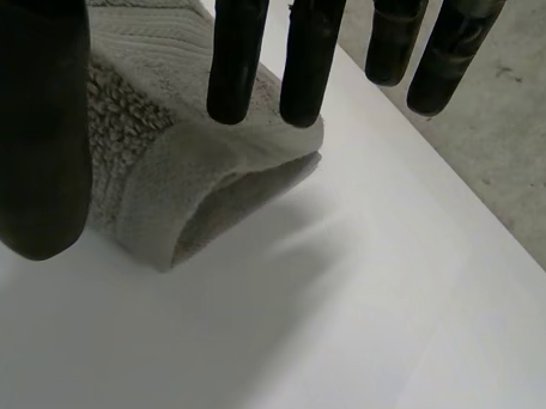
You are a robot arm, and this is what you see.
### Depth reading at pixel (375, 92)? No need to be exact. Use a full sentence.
Pixel (375, 92) is at a depth of 557 mm.

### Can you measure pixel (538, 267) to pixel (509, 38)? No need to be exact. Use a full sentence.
The direct distance between pixel (538, 267) and pixel (509, 38) works out to 246 mm.

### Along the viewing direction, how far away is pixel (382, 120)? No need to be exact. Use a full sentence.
In camera coordinates, pixel (382, 120) has a depth of 512 mm.

